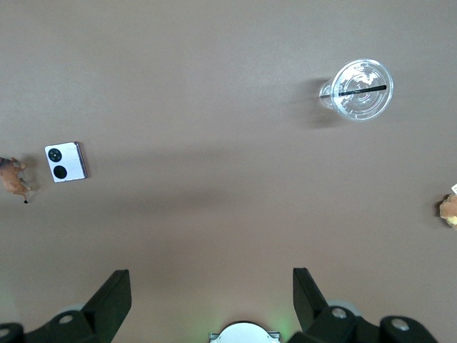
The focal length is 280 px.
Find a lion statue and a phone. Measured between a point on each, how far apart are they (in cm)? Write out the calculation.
Lion statue: at (13, 177), depth ≈ 61.1 cm
Phone: at (66, 163), depth ≈ 62.2 cm
Offset across the image ≈ 11.7 cm
Depth offset = 62.2 - 61.1 = 1.1 cm
Distance = sqrt(offset across the image^2 + depth offset^2) = sqrt(11.7^2 + 1.1^2) = 11.8 cm
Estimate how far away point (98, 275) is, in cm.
70.4
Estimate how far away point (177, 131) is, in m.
0.610
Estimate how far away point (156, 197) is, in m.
0.648
